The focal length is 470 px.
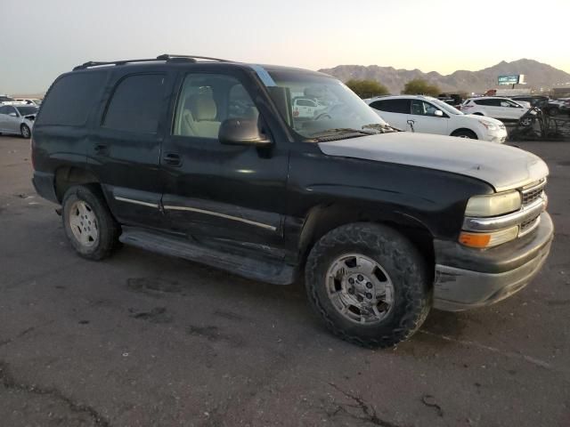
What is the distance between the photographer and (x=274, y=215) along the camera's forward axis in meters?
3.41

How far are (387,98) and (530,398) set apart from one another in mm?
12145

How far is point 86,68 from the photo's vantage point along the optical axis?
489 centimetres

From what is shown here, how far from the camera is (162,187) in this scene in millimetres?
4000

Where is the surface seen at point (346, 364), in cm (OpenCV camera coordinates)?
(40, 98, 301)

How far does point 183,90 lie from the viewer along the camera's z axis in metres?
3.93

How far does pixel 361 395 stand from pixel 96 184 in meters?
3.44

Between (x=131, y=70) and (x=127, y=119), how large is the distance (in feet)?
1.59

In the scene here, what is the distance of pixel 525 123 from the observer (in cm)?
1866

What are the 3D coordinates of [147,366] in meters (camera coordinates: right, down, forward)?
(-0.88, 0.98, 2.98)

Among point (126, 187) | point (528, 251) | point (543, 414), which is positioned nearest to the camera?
point (543, 414)

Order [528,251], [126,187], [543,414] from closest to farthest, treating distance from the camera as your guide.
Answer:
[543,414] < [528,251] < [126,187]

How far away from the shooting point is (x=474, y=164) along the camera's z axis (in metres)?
2.90

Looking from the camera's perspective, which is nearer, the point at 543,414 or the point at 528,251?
the point at 543,414

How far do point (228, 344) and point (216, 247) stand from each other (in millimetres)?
895

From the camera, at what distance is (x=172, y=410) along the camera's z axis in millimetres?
2553

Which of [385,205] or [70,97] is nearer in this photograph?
[385,205]

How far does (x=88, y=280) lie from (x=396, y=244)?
2988 millimetres

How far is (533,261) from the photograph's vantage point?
3.06 m

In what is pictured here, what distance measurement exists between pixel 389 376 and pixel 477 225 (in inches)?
41.9

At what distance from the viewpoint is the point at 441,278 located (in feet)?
9.25

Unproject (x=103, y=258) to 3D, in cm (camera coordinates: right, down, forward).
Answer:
(-189, 47, 486)
